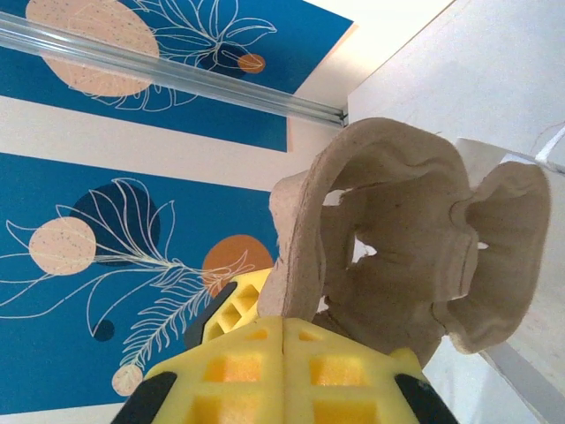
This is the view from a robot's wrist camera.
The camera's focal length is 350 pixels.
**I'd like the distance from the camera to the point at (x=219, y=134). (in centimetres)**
78.2 cm

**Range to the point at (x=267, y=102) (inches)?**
33.3 in

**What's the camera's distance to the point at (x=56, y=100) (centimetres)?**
65.0 cm

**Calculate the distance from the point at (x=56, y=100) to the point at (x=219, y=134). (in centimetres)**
31.8 cm

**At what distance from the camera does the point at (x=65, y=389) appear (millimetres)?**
544 mm

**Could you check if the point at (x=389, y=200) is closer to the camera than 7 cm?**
no

